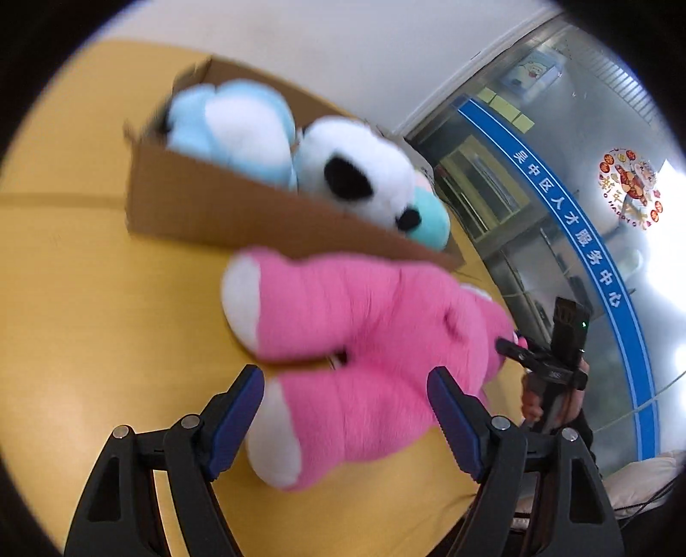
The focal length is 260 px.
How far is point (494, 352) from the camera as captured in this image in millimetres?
251

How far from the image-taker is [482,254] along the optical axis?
909 millimetres

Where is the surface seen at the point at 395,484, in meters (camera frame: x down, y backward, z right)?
(0.180, -0.203, 0.049)

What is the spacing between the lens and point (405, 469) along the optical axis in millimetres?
220

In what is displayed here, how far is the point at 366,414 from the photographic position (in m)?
0.149

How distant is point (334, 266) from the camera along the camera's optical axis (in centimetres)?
18.6

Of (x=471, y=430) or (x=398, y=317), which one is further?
(x=398, y=317)

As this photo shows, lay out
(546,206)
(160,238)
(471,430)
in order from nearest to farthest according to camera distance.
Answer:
1. (471,430)
2. (160,238)
3. (546,206)

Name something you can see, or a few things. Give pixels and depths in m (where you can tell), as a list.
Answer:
- cardboard box (206, 205): 0.164 m
- big pink plush toy (365, 343): 0.186 m
- blue band (579, 240)
- light blue plush (223, 124)

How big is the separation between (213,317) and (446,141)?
1219 millimetres

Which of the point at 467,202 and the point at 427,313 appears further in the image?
the point at 467,202

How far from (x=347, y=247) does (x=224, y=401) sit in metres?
0.197

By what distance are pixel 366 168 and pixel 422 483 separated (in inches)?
12.80

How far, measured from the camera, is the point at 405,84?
0.822 meters

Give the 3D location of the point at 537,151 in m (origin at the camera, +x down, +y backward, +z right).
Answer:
(-0.550, -0.691, 0.734)

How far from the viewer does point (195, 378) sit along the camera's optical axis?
0.145m

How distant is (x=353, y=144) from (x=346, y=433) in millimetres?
239

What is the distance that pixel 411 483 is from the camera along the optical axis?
215 millimetres
